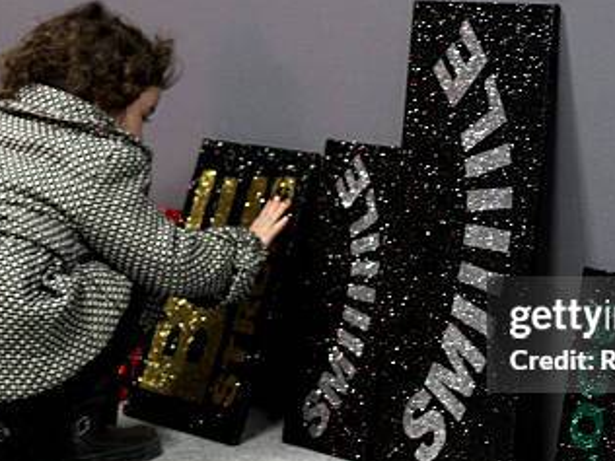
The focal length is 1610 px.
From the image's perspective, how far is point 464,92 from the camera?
2.89 m

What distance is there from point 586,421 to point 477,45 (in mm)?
693

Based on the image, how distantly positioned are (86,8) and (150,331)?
0.70 m

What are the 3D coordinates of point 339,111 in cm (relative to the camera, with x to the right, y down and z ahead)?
(6, -23, 318)

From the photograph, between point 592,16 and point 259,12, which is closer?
point 592,16

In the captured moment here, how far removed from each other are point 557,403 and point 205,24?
1.14 m

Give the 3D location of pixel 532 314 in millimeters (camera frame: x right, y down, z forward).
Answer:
(398, 148, 2846)

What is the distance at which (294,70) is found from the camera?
3.26 meters

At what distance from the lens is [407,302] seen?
2.97 metres

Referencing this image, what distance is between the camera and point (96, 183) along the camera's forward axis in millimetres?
2841

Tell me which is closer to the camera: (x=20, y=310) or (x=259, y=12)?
(x=20, y=310)

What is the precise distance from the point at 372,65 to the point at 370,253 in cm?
36

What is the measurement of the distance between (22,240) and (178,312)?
1.92 ft

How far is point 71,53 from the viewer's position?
9.56ft

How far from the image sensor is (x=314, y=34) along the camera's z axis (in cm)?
320

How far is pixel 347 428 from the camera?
120 inches

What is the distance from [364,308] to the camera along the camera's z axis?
3.07 m

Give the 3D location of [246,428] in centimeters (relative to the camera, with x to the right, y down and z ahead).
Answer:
(-12, 40, 328)

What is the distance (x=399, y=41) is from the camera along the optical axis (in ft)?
9.97

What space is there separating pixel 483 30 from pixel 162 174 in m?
1.02
